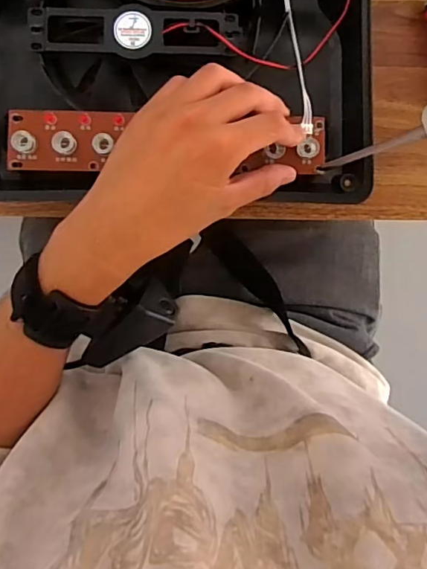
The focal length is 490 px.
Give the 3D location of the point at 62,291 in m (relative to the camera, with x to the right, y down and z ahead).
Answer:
(-0.086, -0.001, 0.283)

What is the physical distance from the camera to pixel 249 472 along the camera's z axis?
1.024 feet

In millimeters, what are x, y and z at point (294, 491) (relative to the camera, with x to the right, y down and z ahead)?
(42, 104, 298)

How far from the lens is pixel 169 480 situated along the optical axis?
262 mm

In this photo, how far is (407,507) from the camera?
0.285 metres

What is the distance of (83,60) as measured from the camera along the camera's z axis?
0.313 m

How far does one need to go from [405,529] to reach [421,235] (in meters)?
0.443

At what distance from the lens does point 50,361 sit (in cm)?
33.1

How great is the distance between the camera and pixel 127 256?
10.92 inches

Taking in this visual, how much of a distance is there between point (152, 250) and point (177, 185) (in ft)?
0.134

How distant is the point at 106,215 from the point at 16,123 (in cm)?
9.8

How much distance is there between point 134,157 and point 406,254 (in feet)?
1.589

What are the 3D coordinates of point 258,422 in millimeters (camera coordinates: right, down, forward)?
(28, 84, 358)

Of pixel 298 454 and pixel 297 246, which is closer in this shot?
pixel 298 454

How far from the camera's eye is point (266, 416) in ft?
1.184

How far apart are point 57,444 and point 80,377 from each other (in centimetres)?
8.8

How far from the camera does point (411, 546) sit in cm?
26.6

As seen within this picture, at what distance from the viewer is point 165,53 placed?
30.7cm

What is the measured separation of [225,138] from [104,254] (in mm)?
92
